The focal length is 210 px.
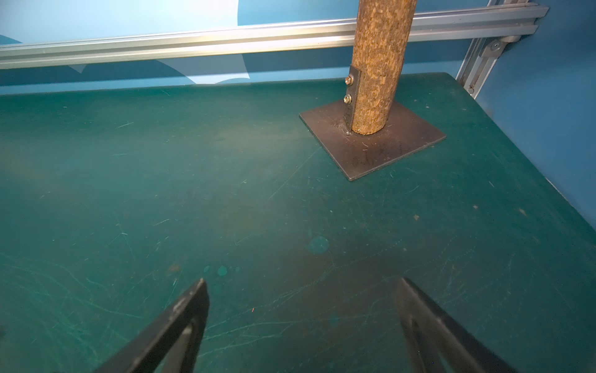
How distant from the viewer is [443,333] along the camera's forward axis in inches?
2.76

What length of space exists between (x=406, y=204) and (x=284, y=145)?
165mm

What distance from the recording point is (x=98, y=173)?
0.906 ft

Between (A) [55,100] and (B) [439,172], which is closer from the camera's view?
(B) [439,172]

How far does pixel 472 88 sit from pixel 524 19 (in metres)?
0.10

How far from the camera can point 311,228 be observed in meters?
0.21

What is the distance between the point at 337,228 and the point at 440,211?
10.5 centimetres

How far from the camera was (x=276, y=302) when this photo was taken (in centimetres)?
16.7

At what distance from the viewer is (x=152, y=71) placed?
1.379ft

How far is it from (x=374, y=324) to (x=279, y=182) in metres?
0.15

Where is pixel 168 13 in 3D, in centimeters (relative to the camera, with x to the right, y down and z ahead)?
(-22.6, -26.1, 36.3)

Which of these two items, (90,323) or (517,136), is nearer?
(90,323)

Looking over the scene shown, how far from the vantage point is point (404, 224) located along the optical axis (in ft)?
0.67

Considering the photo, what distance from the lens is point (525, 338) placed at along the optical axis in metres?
0.14

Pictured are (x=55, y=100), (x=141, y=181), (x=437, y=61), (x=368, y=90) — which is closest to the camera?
(x=368, y=90)

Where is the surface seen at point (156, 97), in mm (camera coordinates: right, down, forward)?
(-278, -139, 408)

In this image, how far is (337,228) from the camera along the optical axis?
0.20 metres

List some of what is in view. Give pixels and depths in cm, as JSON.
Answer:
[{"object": "metal base plate", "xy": [387, 151], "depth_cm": 26.5}]
